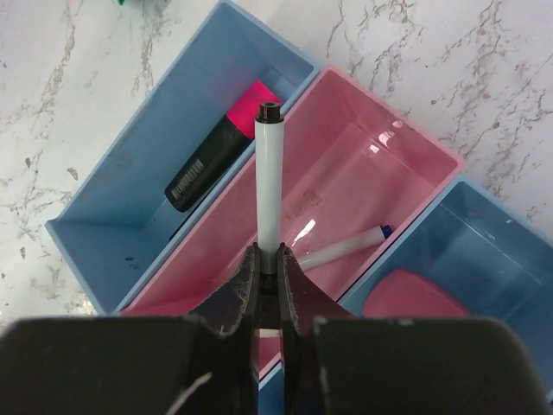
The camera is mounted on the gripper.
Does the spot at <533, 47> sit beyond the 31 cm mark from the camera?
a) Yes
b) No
b
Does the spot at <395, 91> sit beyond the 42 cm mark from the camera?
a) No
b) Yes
a
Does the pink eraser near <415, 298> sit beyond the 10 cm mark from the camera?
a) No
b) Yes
b
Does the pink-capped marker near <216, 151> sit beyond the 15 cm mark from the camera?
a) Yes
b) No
a
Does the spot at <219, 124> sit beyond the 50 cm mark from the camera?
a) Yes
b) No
b
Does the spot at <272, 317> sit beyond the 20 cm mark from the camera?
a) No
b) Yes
a
